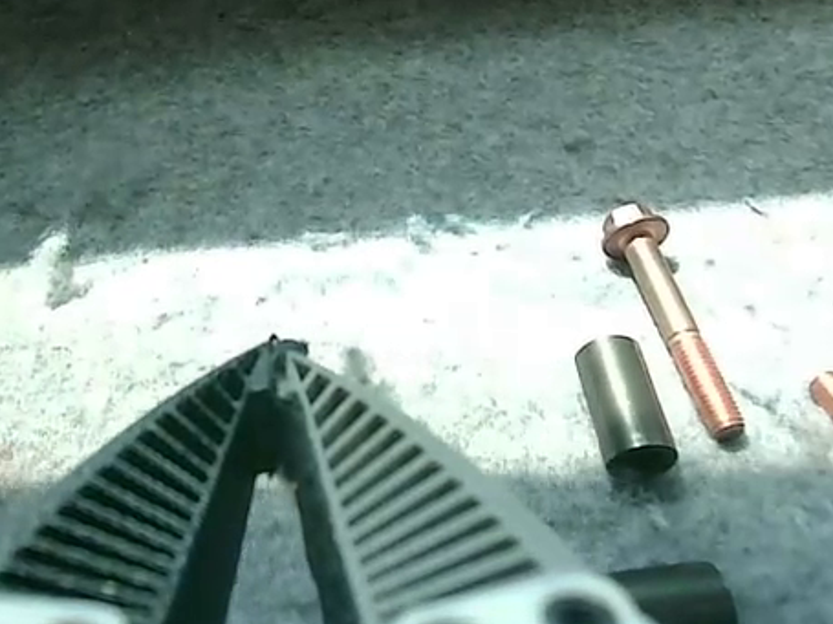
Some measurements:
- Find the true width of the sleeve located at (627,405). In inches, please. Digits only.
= 0.7
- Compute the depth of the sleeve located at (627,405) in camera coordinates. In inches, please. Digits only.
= 8.3
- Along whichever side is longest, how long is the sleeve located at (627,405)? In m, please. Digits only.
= 0.036
